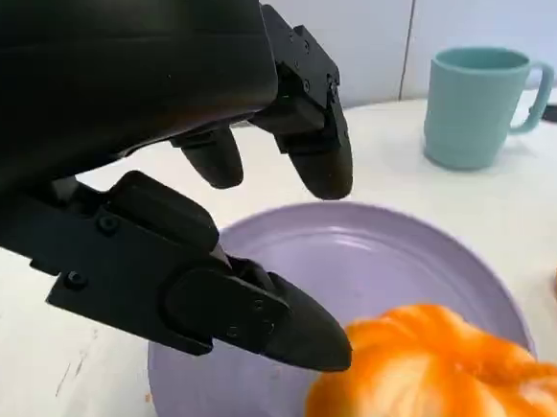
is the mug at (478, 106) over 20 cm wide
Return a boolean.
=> False
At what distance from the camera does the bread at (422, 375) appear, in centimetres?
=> 14.3 cm.
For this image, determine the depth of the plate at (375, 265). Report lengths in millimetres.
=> 267 mm.
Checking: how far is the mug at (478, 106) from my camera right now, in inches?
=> 12.9 in.
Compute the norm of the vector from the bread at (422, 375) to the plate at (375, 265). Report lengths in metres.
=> 0.126 m.
